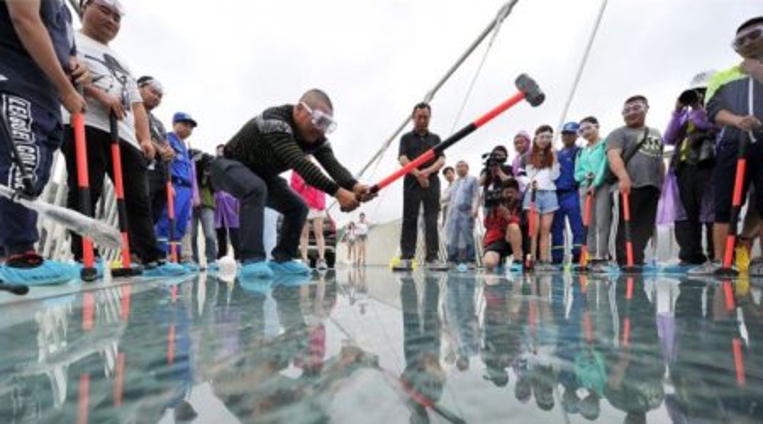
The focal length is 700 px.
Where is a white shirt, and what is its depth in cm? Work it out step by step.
Position in the image: (109, 83)
Endpoints: (90, 38), (129, 143)
Size in pixels = √((129 - 90)² + (143 - 38)²) = 112 px
Actual size ≈ 69.3 cm
Distance = focal length · actual size / size in pixels = 700 · 69.3 / 112 = 433.1 cm
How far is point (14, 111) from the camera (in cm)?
322.0
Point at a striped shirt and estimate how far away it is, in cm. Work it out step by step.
Position in the image: (287, 151)
Endpoints: (239, 131), (356, 182)
Size in pixels = √((356 - 239)² + (182 - 131)²) = 128 px
Actual size ≈ 85.2 cm
Distance = focal length · actual size / size in pixels = 700 · 85.2 / 128 = 465.9 cm
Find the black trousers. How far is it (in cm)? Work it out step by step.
Position in the image: (131, 189)
Endpoints: (70, 128), (155, 260)
Size in pixels = √((155 - 70)² + (260 - 128)²) = 157 px
Actual size ≈ 103.0 cm
Distance = focal length · actual size / size in pixels = 700 · 103.0 / 157 = 459.2 cm
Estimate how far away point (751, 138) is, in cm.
456.8
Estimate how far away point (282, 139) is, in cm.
452.0
